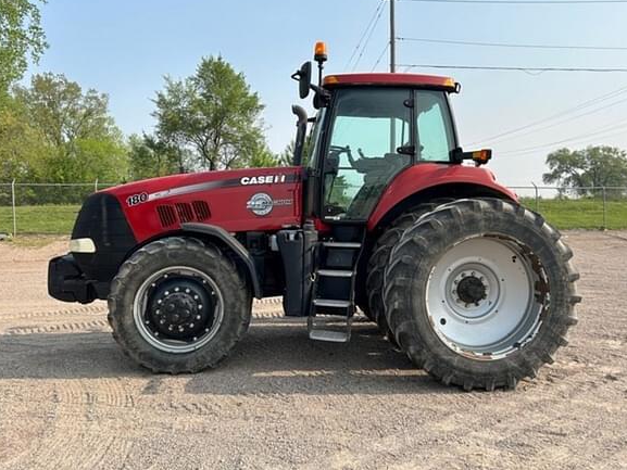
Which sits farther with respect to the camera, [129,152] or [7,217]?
[129,152]

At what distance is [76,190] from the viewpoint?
62.3 feet

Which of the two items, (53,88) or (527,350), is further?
(53,88)

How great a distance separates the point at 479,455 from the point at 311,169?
105 inches

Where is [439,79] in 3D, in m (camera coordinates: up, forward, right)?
(1.38, 4.65, 1.12)

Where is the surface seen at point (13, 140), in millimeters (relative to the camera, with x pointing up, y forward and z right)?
(5628, 31646, -17816)

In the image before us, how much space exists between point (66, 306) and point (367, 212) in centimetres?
510

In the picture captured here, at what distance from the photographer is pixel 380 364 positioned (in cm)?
460

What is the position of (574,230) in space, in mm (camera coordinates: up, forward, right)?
(159, 18628, 9322)

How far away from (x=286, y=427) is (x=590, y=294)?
6.46 m

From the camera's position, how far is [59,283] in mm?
4712

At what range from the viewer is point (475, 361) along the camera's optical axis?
156 inches

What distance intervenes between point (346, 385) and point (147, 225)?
217 cm

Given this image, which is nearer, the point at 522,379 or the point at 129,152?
the point at 522,379

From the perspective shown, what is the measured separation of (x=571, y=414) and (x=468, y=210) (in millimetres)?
1591

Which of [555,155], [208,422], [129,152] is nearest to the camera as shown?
[208,422]

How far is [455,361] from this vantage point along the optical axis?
12.9 feet

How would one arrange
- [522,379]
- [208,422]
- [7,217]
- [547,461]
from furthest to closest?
1. [7,217]
2. [522,379]
3. [208,422]
4. [547,461]

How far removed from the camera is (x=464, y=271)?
14.2ft

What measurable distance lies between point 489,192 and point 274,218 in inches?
74.3

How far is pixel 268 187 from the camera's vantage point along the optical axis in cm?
461

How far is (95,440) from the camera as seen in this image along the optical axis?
320cm

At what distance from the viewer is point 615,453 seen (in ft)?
9.58
